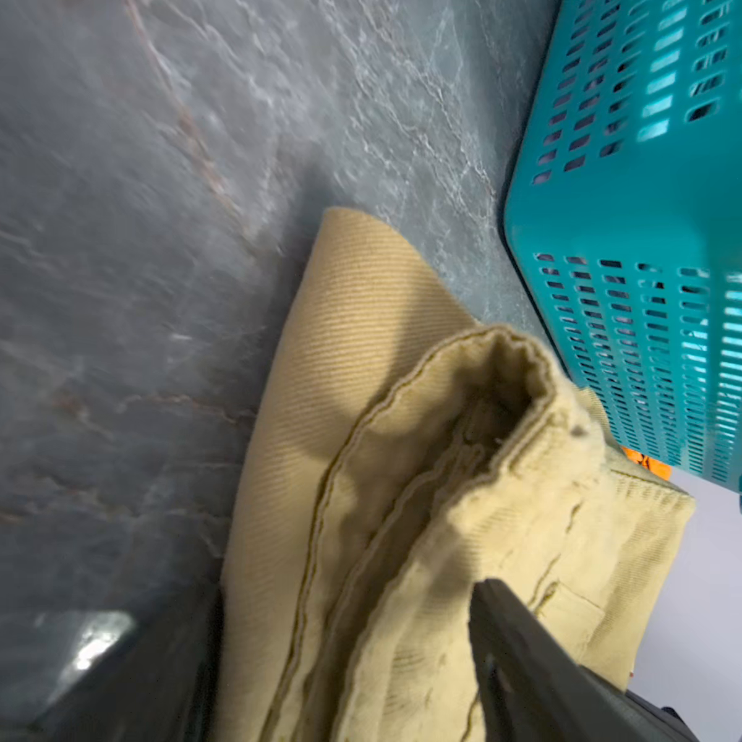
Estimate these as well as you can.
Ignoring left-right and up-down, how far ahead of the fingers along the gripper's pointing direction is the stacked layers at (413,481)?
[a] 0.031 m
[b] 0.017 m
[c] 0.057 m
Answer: b
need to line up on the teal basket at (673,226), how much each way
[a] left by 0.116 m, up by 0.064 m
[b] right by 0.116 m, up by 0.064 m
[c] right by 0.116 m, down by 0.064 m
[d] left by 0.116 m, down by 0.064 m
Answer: b
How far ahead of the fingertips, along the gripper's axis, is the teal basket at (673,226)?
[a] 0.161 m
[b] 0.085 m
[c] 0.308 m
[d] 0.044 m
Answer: b
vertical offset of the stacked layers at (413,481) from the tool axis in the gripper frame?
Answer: up by 0.018 m
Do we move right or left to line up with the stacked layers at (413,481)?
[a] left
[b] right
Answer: b
